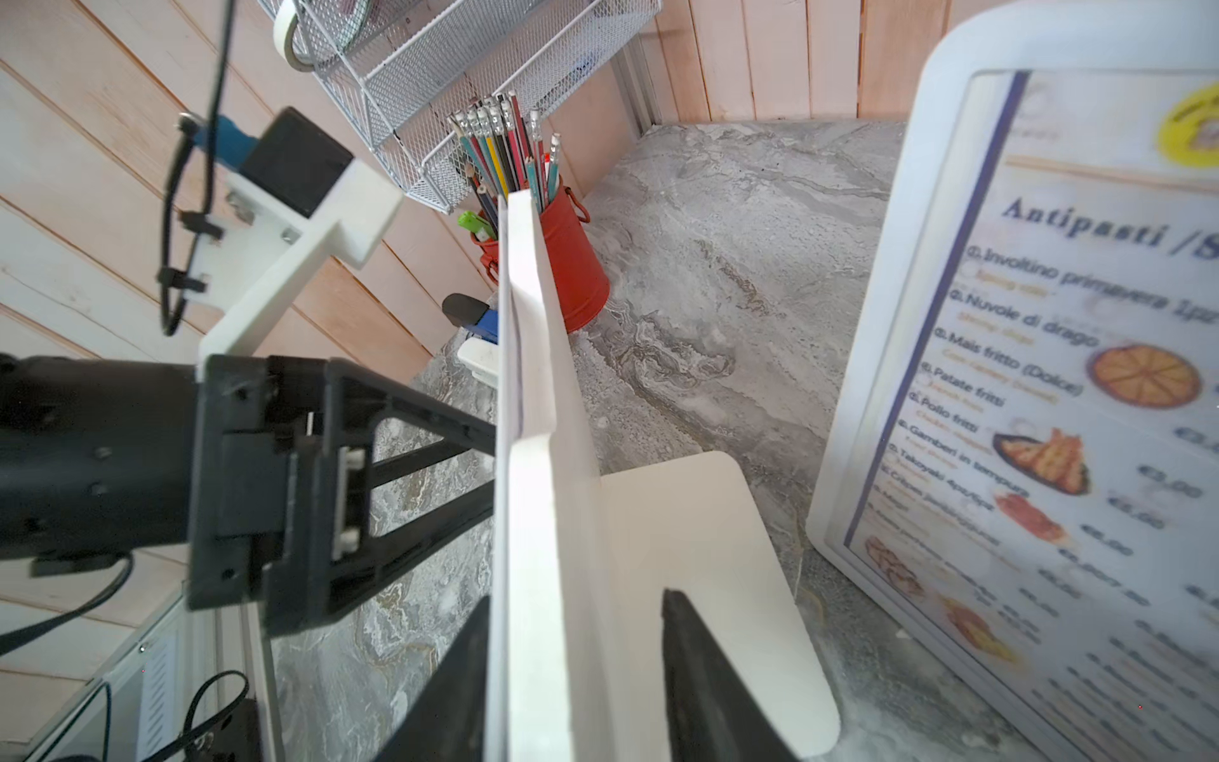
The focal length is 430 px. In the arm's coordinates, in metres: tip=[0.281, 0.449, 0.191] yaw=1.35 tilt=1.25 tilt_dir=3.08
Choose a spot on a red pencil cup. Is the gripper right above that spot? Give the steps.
Red pencil cup: at (581, 284)
Where the gripper would land: (751, 719)
Offset right in the picture ≈ -0.070 m
Offset up in the picture ≈ 0.307 m
Picture right, in the arm's axes = (cos(yaw), sin(yaw)) = (cos(1.35), sin(1.35)) = (0.219, 0.976)
Picture up, in the arm's axes = (-sin(yaw), cos(yaw)) = (-0.976, 0.219)
Move = offset right · picture right + offset up · picture up = -0.070 · (0.219, 0.976) + 0.307 · (-0.976, 0.219) = (-0.315, -0.001) m
Goal = tip + move = (0.281, 0.449) + (-0.315, -0.001) = (-0.034, 0.448) m
Distance to move = √((-0.315)² + (-0.001)²) = 0.315 m
Lined up (within 0.02 m)? 0.315 ≥ 0.02, so no
